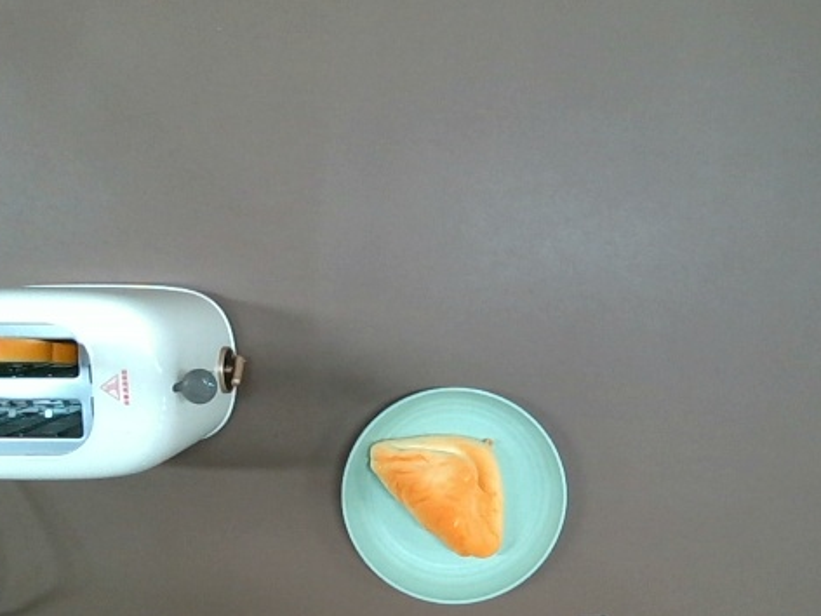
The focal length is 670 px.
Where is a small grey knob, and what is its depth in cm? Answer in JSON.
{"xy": [197, 387], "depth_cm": 46.0}
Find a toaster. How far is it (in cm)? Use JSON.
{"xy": [146, 383], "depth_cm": 44.6}
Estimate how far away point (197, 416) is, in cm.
50.3
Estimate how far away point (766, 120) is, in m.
0.57
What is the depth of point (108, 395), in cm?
44.5
